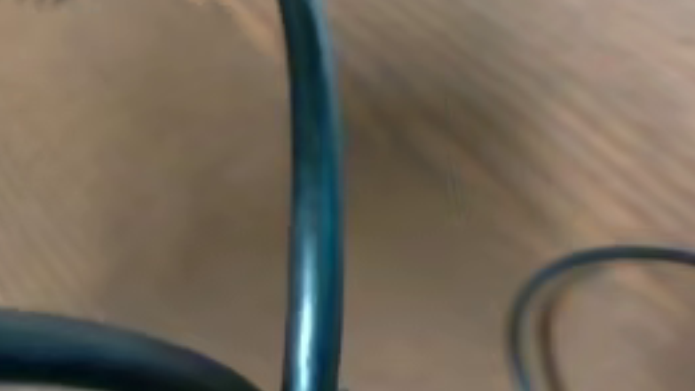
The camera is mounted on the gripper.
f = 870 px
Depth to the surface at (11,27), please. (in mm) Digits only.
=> 436
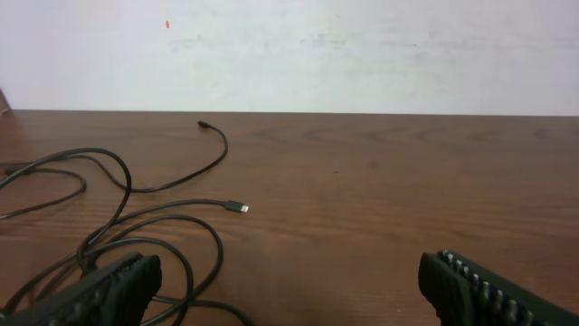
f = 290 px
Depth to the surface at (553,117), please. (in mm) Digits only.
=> 635
